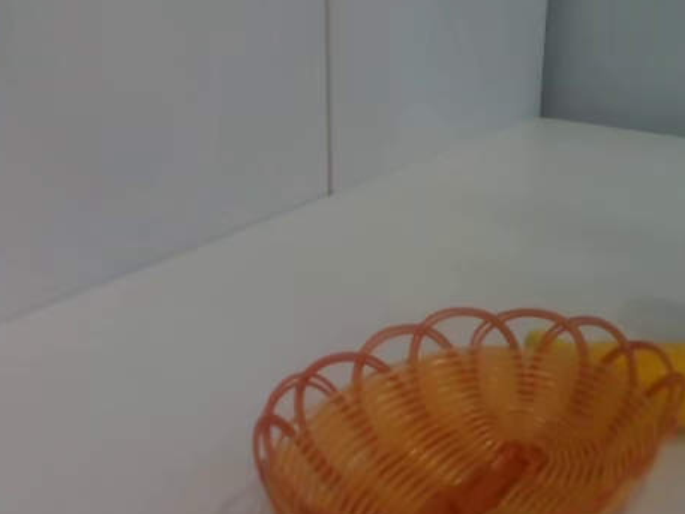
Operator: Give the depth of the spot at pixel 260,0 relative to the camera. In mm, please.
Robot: 620 millimetres
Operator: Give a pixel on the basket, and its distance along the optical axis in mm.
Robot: 472,456, 381 millimetres
